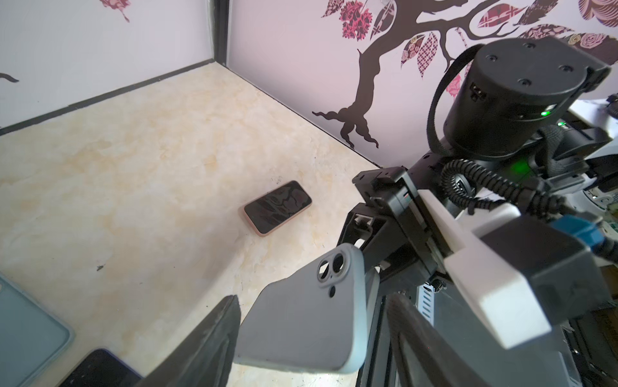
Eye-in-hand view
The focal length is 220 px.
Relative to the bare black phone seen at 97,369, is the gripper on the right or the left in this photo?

Right.

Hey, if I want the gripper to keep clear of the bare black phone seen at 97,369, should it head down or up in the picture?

Up.

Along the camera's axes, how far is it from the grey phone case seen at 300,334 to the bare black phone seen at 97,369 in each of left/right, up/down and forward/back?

Left: 24.2 cm, then down: 10.4 cm, then forward: 10.2 cm.

